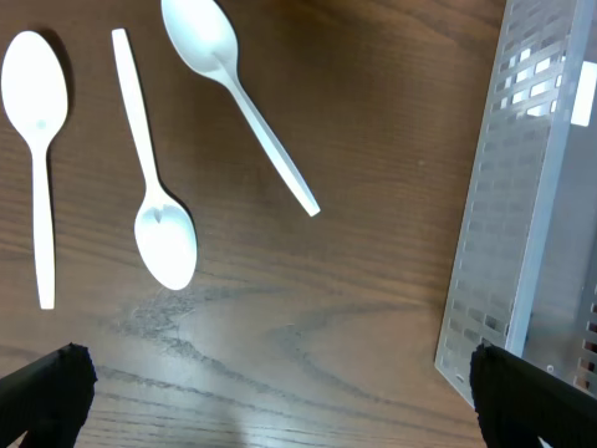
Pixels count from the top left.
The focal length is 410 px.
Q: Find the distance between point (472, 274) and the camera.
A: 26.8 centimetres
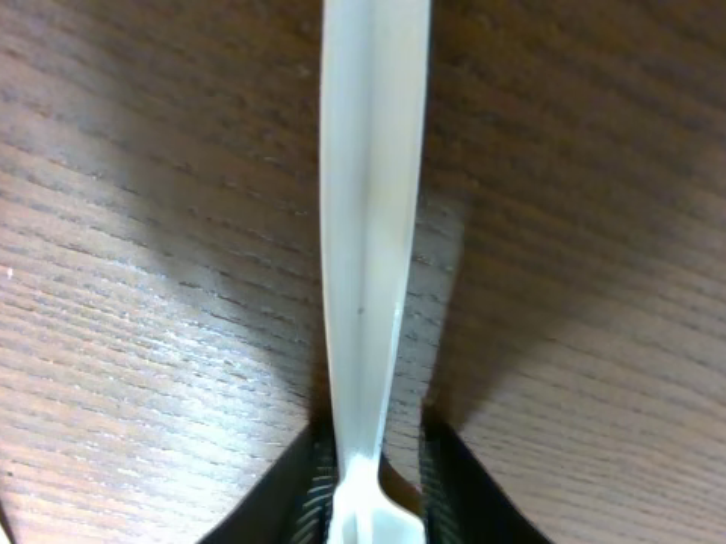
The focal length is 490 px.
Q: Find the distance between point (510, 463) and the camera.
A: 10.1 centimetres
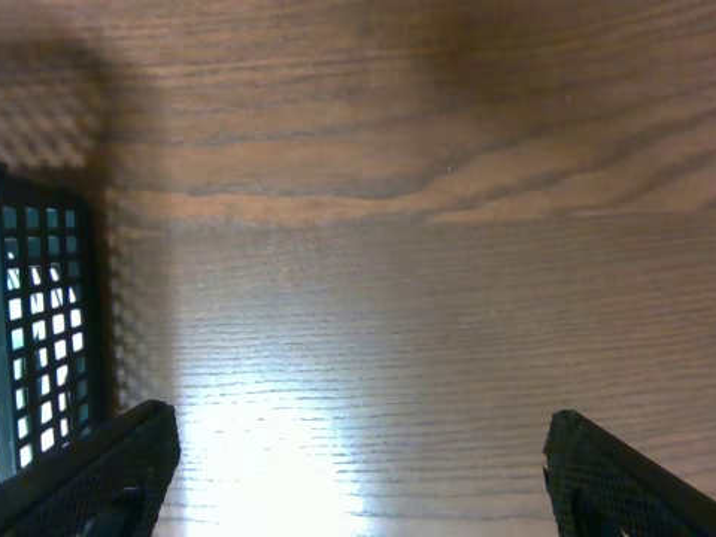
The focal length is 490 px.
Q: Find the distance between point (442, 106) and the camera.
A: 24.5 centimetres
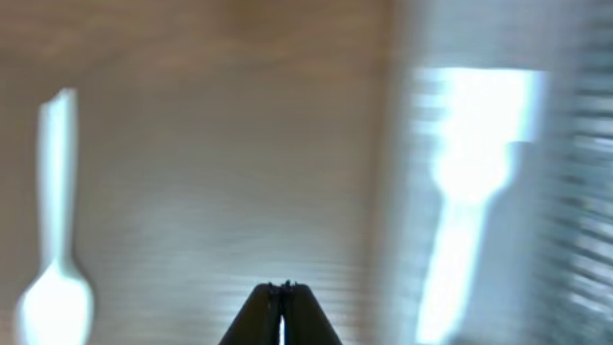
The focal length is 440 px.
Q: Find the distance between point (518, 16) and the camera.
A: 27.4 centimetres
